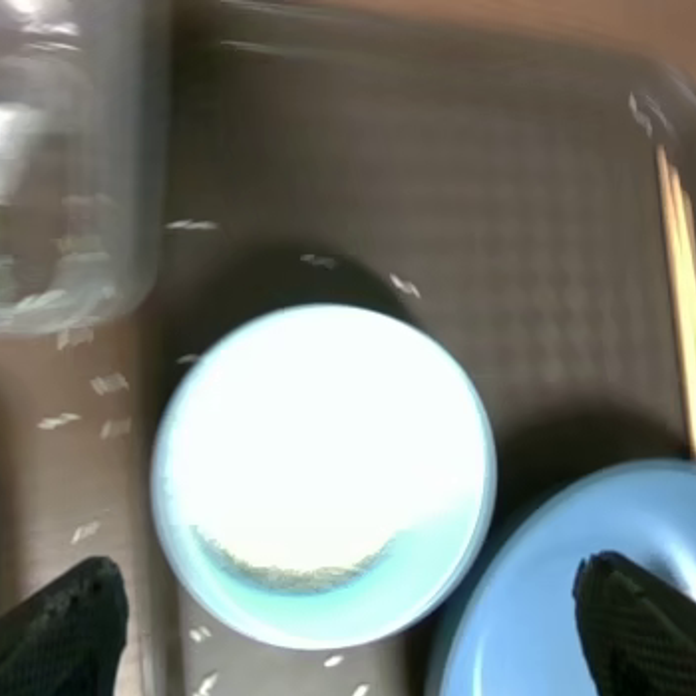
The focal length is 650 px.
<question>What would it take, sideways and vertically, for the arm to point at the brown serving tray at (412, 162) (mm)? No need to be exact.</question>
<answer>27 to the right, 23 up</answer>
<question>How much does the wrist need to advance for the fingertips to be even with the brown serving tray at (412, 162) (mm)? No need to be exact.</question>
<answer>234</answer>
